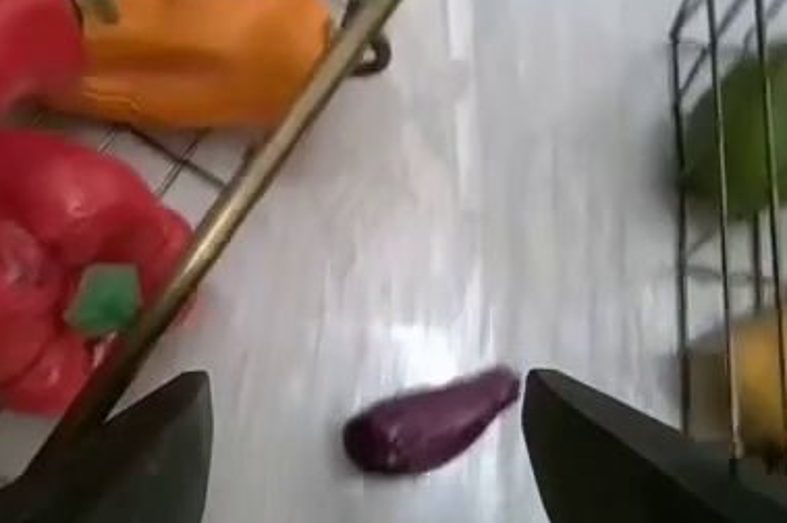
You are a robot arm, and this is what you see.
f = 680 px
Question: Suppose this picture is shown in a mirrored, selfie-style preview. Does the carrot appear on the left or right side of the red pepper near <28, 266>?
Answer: Left

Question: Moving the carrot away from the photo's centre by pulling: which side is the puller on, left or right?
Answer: Left

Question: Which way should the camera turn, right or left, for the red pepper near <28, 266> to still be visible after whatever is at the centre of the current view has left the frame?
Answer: Left

